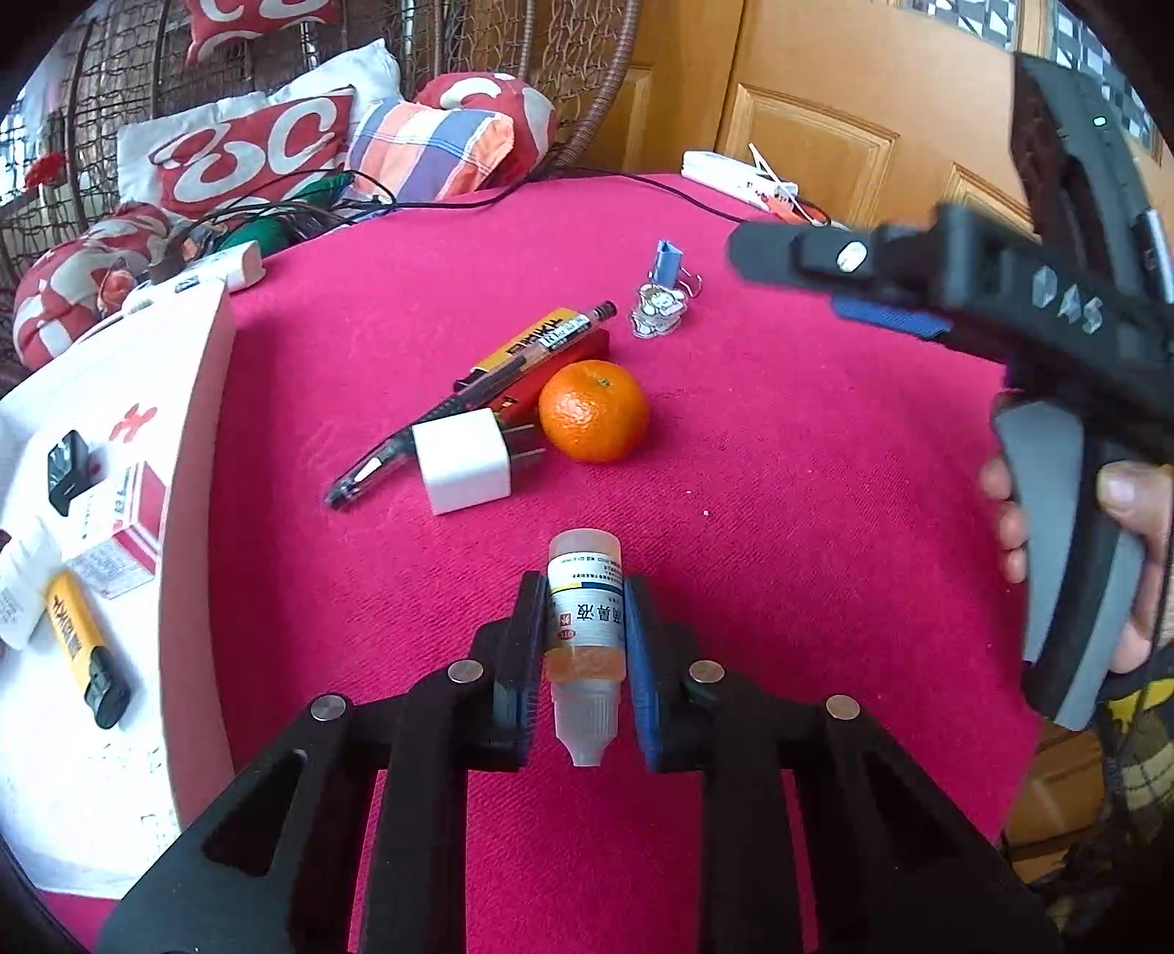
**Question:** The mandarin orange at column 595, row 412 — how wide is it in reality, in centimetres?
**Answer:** 3.9 cm

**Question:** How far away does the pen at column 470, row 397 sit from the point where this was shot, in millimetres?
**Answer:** 170 mm

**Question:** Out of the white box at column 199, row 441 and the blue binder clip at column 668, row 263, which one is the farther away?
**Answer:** The blue binder clip

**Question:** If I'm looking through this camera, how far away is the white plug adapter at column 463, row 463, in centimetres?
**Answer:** 14.1 cm

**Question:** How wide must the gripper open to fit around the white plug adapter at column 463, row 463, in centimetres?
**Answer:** 3.0 cm

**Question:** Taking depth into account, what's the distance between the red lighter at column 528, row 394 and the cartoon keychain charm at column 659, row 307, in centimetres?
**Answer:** 9.6 cm

